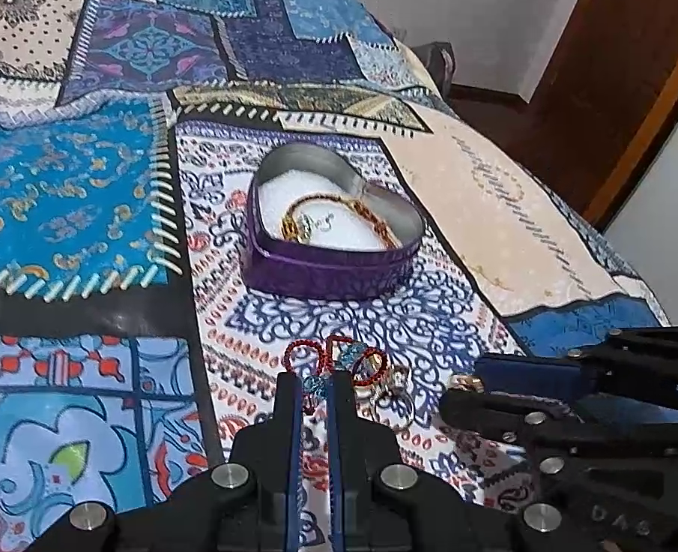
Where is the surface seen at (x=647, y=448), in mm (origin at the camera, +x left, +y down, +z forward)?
(-98, 55, 114)

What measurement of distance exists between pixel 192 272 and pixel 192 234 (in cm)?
2.6

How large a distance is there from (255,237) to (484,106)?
7.126 ft

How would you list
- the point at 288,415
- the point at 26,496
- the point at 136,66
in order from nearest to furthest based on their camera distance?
1. the point at 288,415
2. the point at 26,496
3. the point at 136,66

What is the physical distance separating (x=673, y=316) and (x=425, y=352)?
113.2 cm

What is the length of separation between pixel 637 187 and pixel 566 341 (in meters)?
1.14

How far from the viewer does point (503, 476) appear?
0.18 metres

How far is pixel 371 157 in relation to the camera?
1.154ft

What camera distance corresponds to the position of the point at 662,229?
3.336 ft

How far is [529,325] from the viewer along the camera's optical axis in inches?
10.23

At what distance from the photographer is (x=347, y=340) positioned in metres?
0.22

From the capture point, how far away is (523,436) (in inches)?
5.76

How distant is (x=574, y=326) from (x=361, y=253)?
0.15m

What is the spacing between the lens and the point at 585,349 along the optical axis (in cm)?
18.2

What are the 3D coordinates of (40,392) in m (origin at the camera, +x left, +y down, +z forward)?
(0.116, 0.046, 0.149)

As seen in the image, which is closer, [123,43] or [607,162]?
[123,43]

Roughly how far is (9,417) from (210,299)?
4.52 inches

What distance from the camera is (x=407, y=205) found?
26.5 centimetres

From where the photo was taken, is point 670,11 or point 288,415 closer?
point 288,415

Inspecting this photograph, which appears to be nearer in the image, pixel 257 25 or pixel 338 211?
pixel 338 211

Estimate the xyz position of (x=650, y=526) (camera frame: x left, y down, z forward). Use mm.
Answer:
(-82, 65, 86)

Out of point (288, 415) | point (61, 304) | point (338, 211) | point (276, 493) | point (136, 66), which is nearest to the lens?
point (276, 493)

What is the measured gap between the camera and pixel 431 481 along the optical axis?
0.255 ft
